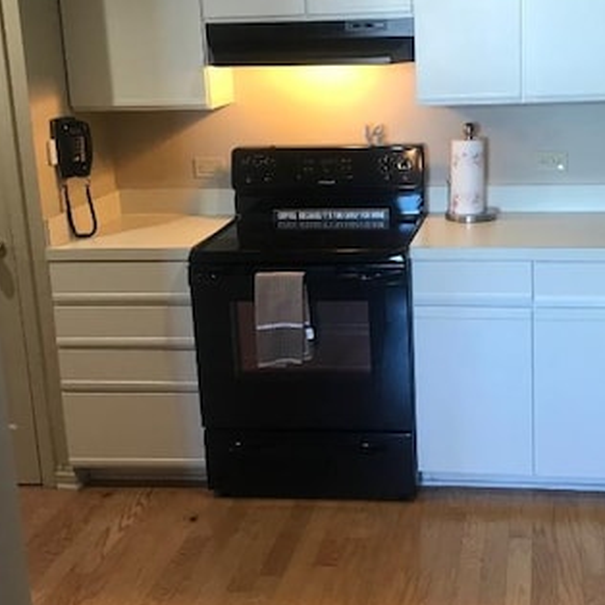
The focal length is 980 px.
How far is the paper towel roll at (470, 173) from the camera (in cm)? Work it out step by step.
Endpoints: (466, 138), (468, 217)
Real size: about 28.7 cm
Size in the image = sqrt((468 - 466)^2 + (217 - 138)^2) = 79 px
Depth = focal length * real size / size in the image = 980 * 28.7 / 79 = 356.0 cm
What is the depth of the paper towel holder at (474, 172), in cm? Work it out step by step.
Endpoints: (470, 121), (470, 223)
Real size: about 37.3 cm
Size in the image = 223 - 121 = 102 px
Depth = focal length * real size / size in the image = 980 * 37.3 / 102 = 358.4 cm
